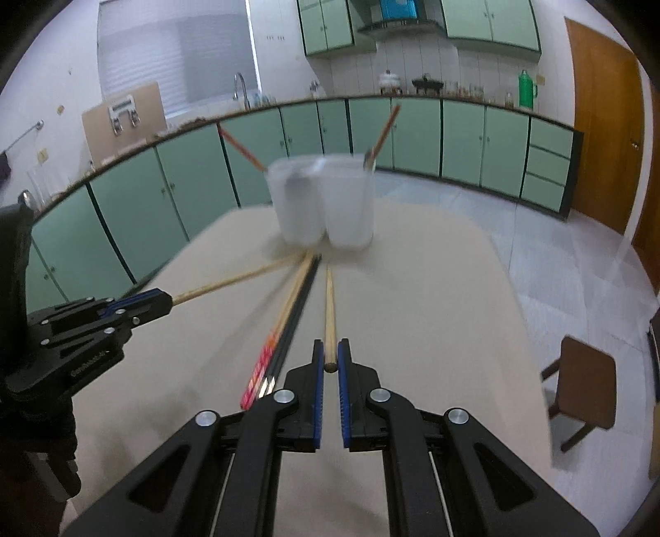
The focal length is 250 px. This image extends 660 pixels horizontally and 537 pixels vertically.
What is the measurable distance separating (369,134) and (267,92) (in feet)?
3.562

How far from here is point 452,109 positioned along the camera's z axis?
1.489m

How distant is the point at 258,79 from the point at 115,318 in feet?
8.453

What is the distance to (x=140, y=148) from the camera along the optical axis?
0.949 m

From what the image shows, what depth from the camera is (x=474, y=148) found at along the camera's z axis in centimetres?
158.4

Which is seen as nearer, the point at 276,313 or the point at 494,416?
the point at 494,416

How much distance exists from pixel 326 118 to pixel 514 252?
1.848 meters

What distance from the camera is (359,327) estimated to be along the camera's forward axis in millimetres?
263

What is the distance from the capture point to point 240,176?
60.69 inches

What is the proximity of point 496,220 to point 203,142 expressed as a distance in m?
1.946

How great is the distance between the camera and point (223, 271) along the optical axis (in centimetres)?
37.3

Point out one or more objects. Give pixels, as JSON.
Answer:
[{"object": "brown stool", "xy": [586, 372]}]

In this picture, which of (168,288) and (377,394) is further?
(168,288)

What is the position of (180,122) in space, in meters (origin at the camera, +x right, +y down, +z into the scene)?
(-1.169, -1.240, 1.427)

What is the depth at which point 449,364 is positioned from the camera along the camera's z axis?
0.211 meters

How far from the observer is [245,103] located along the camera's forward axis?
1.694 meters

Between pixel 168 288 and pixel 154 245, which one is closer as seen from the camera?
pixel 168 288

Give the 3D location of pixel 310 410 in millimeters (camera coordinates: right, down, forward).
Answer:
(-6, 41, 73)
